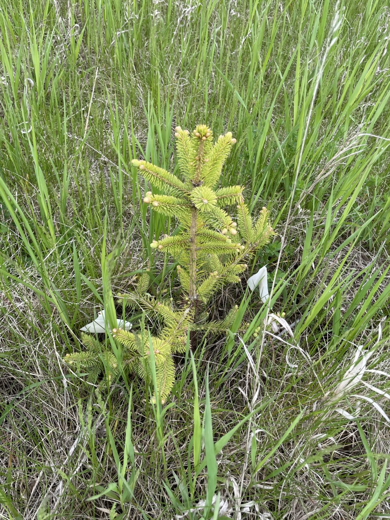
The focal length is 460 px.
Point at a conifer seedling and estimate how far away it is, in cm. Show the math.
Position in the image: (192, 256)
Edges: (144, 378), (229, 133)
Size in the image = √((229 - 144)² + (378 - 133)²) = 259 px
Real size ≈ 37.7 cm
Depth = focal length · real size / size in the image = 460 · 37.7 / 259 = 67.0 cm
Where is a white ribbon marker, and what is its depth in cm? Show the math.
Position in the image: (101, 324)
Edges: (80, 329), (132, 323)
Size in the image = √((132 - 80)² + (329 - 323)²) = 52 px
Real size ≈ 8.1 cm
Depth = focal length · real size / size in the image = 460 · 8.1 / 52 = 71.7 cm
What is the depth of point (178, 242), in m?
0.673
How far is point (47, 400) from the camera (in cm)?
71.7
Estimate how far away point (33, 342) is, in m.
0.757
